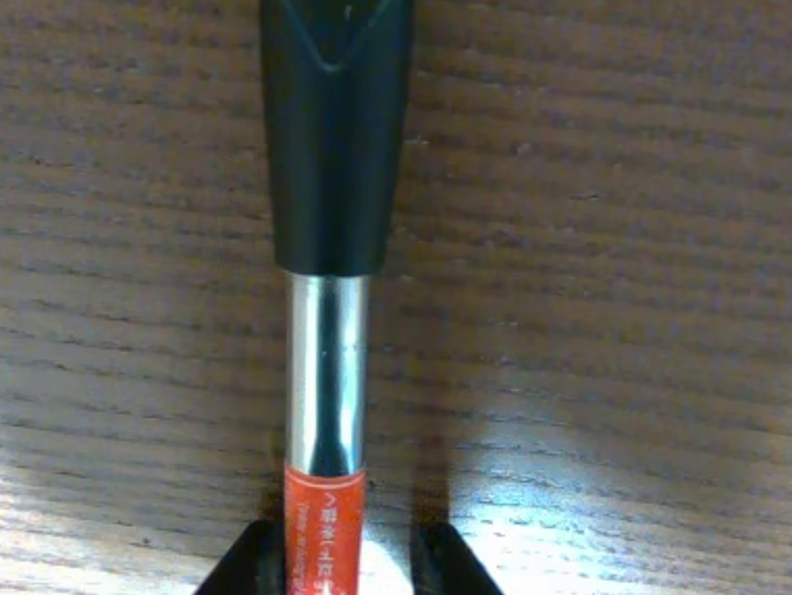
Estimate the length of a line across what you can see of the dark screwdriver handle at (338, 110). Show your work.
Physical size ≈ 1.4 cm
Opposite edges: (265, 110), (404, 110)
Apparent size = 404 - 265 = 139 px
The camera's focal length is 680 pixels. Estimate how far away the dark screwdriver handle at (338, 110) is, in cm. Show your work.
Depth = focal length · physical size / apparent size = 680 · 1.4 / 139 = 6.8 cm
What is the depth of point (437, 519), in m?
0.095
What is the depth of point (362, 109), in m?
0.067
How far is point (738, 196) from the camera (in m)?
0.081
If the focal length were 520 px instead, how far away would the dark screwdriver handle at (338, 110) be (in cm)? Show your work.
Depth = focal length · physical size / apparent size = 520 · 1.4 / 139 = 5.2 cm
